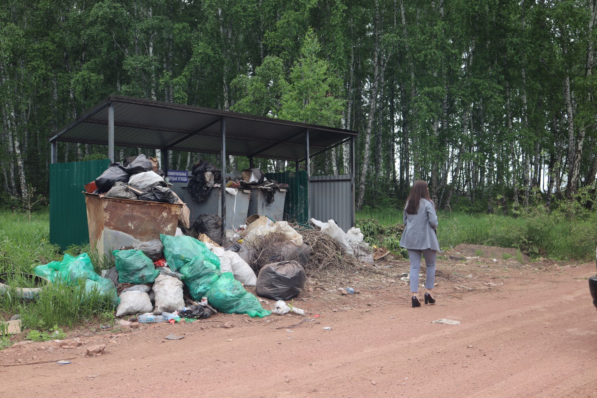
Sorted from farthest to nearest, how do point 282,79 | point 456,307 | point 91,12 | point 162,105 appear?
point 91,12 → point 282,79 → point 162,105 → point 456,307

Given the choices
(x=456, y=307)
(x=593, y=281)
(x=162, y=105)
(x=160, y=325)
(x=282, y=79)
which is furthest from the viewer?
(x=282, y=79)

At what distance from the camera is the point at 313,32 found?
65.8 feet

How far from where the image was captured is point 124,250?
20.4 feet

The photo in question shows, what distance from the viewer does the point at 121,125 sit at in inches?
409

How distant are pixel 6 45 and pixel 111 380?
21.9 meters

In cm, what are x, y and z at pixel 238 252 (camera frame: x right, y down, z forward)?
(-110, 98, 814)

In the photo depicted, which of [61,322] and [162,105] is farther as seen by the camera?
[162,105]

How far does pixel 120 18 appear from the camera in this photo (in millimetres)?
21906

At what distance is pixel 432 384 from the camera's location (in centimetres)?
348

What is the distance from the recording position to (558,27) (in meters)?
19.5

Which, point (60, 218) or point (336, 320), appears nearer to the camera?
point (336, 320)

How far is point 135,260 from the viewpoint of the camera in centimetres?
609

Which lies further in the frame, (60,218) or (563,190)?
(563,190)

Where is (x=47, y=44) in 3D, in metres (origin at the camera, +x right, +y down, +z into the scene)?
(-12.74, -7.81, 22.50)

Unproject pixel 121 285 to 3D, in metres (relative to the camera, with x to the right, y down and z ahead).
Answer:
(-2.42, 1.18, 6.08)

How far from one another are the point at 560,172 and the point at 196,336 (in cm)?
2897

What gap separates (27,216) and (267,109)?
34.4ft

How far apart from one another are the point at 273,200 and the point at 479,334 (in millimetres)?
7344

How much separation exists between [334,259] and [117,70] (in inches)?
795

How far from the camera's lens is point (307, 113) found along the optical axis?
16625 mm

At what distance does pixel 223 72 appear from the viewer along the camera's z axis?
76.6 ft

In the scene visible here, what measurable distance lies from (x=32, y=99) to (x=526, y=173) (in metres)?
27.7
